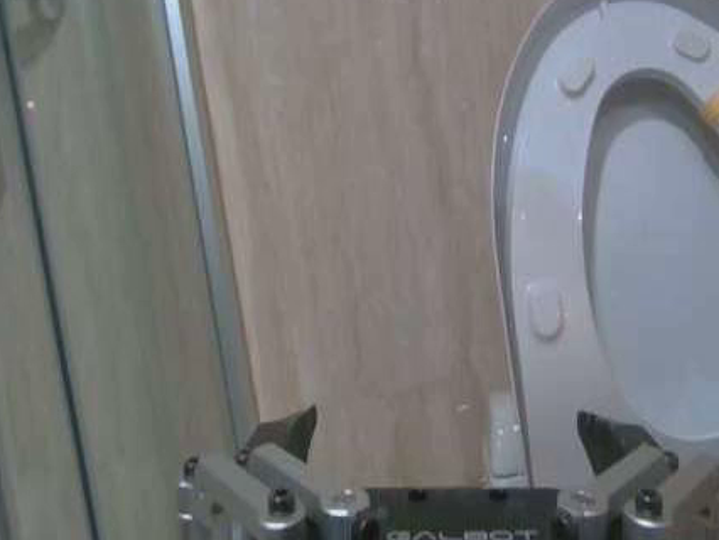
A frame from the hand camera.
Q: How far is the toilet lid seen at (674, 248) to point (439, 291)?
1: 106 millimeters
2: 56 millimeters
3: 373 millimeters
4: 198 millimeters
A: 3
Q: What distance is point (573, 370) from the camera at?
1: 919 millimeters
2: 520 millimeters
3: 294 millimeters
4: 1625 millimeters
A: 2
Q: If I drew a straight line from point (573, 370) to point (211, 279), how long would it be?
1: 985 millimeters
2: 563 millimeters
3: 1723 millimeters
4: 322 millimeters
A: 2
Q: How far is point (466, 277) away from point (176, 194)?
1: 1645 millimeters
2: 856 millimeters
3: 445 millimeters
A: 3
Q: What's the range from the camera to the toilet lid seen at (674, 248)?
1: 952 millimeters
2: 564 millimeters
A: 2
Q: Please determine whether point (525, 434) is closer to the camera than point (206, 210).
1: No
2: Yes
A: 2
Q: Give me the depth of point (211, 279).
1: 541 millimeters
2: 875 millimeters
3: 1416 millimeters
A: 2
